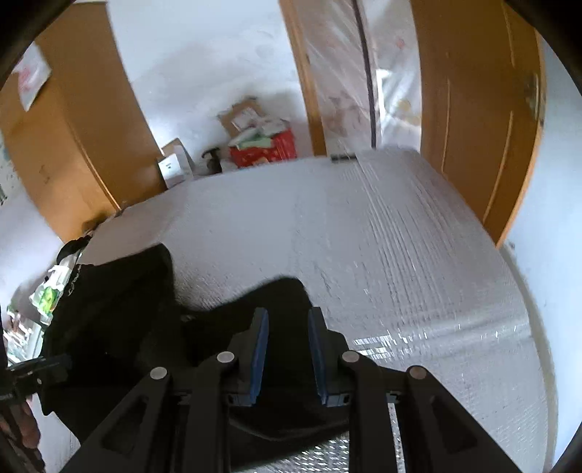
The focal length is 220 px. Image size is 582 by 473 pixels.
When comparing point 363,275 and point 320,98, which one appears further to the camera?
point 320,98

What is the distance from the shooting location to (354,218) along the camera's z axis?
284mm

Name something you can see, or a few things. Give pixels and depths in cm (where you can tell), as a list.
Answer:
- wooden door (473,109)
- garment (120,309)
- red bag (266,152): 99.1 cm
- silvery quilted table cover (400,255): 22.9 cm

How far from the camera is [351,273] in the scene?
9.00 inches

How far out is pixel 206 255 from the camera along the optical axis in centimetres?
29.5

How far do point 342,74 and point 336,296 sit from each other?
154.2cm

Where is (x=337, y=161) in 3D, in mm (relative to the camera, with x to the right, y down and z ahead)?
(94, -181, 400)

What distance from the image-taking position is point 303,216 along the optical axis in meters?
0.305

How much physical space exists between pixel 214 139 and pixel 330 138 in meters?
0.780

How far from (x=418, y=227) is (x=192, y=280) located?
299 millimetres

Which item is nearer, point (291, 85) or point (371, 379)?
point (371, 379)

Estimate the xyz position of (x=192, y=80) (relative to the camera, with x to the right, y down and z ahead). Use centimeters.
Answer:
(-54.7, -99.2, 89.0)

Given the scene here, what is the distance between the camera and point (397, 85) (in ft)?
3.620

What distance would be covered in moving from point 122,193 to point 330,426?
1254 millimetres

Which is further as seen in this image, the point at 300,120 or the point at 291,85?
the point at 300,120

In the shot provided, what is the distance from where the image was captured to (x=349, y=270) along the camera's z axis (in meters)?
0.232

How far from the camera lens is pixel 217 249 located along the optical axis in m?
0.299

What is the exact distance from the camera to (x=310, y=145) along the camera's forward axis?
123.3 cm
